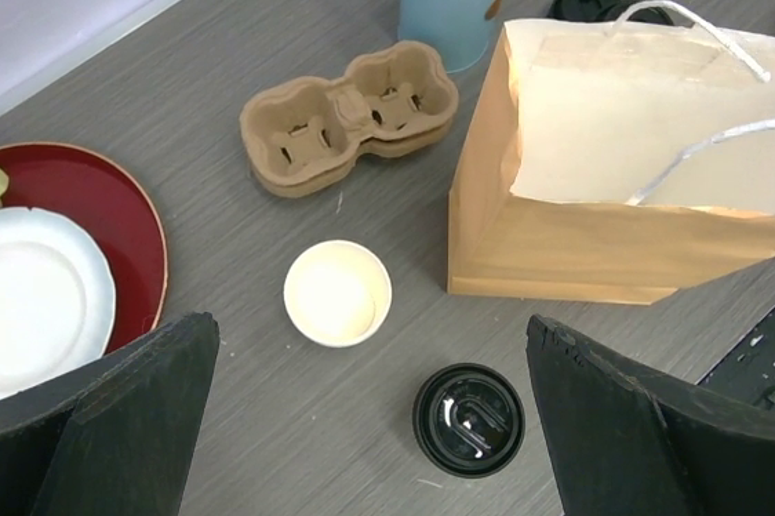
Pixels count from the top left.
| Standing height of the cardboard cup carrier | 3.1 in. |
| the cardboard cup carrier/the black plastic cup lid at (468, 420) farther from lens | The cardboard cup carrier. |
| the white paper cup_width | 3.4 in. |
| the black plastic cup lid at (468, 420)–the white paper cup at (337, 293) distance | 5.7 in. |
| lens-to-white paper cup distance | 17.7 in. |
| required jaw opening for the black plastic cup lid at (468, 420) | 3.4 in. |
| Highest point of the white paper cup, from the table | 4.1 in. |
